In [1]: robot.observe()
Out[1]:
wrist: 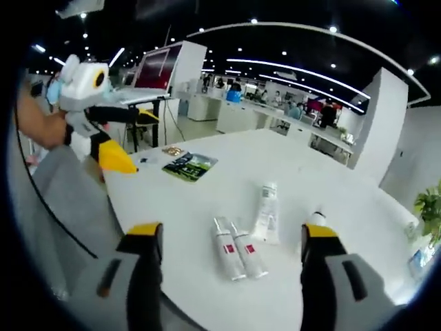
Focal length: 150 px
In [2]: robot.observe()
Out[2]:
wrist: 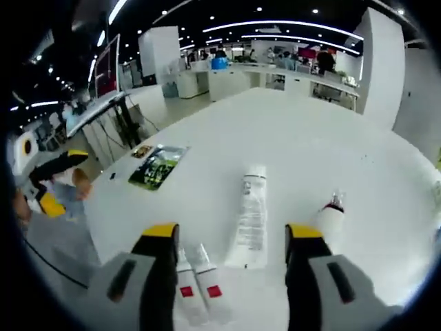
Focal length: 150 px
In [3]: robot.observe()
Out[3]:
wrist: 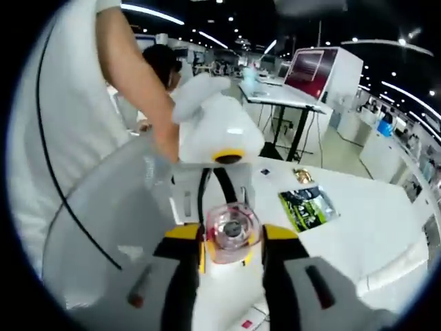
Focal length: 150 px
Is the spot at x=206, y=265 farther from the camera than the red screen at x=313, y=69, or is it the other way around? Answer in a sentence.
Looking at the spot at x=206, y=265 and the red screen at x=313, y=69, the one further back is the red screen at x=313, y=69.

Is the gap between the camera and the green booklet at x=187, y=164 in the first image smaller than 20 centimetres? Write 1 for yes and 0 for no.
0

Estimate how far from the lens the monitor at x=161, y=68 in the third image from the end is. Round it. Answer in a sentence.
The image puts the monitor at x=161, y=68 in the third image from the end at a depth of 49 centimetres.

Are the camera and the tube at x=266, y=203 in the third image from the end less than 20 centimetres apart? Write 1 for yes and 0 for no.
0

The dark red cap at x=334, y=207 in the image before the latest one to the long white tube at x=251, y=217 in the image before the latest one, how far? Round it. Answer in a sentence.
The estimated distance from the long white tube at x=251, y=217 in the image before the latest one to the dark red cap at x=334, y=207 in the image before the latest one is 14 centimetres.

